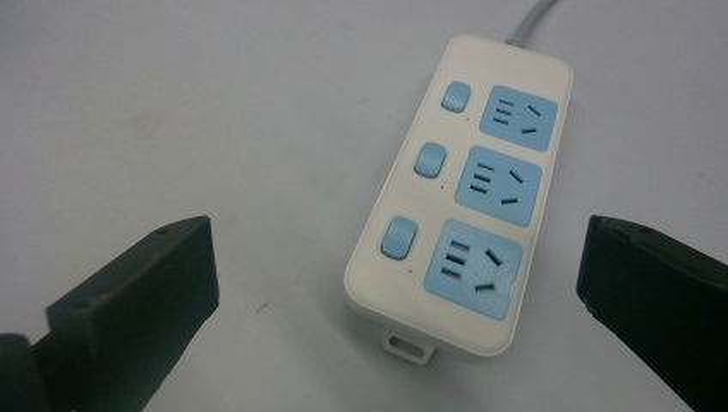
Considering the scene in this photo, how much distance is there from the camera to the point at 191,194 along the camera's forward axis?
0.657 feet

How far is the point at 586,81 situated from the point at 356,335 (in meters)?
0.208

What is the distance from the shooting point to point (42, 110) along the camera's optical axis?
22.6 cm

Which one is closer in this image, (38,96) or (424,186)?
(424,186)

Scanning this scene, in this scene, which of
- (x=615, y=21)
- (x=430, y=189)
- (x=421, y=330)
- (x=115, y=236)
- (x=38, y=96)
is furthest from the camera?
(x=615, y=21)

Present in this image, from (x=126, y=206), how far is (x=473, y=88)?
19.3 cm

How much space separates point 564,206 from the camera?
7.70 inches

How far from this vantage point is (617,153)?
21.0 cm

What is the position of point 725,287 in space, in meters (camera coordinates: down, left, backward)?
(0.014, -0.060, -0.062)

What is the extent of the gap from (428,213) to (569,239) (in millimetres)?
81

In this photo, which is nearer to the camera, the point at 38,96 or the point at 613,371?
the point at 613,371

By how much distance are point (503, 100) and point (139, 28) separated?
0.810 ft

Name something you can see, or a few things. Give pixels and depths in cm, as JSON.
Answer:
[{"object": "strip", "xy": [464, 198], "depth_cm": 16.6}]

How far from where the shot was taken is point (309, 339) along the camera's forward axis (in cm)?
16.8

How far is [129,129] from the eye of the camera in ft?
0.719

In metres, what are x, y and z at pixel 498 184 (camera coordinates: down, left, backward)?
(-0.010, -0.061, -0.169)

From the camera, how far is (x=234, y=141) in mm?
215

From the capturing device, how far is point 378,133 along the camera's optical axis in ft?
0.714
